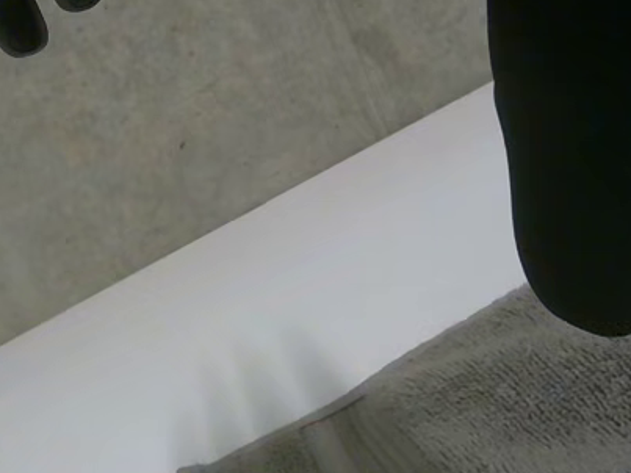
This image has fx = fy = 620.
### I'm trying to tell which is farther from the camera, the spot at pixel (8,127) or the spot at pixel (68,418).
The spot at pixel (8,127) is deeper.

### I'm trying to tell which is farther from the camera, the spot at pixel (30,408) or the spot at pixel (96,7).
The spot at pixel (96,7) is deeper.

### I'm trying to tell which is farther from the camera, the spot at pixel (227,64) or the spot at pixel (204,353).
The spot at pixel (227,64) is deeper.

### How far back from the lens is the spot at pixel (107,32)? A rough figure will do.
Roughly 60 centimetres from the viewpoint.

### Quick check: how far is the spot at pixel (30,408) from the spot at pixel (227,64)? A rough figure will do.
roughly 38 centimetres

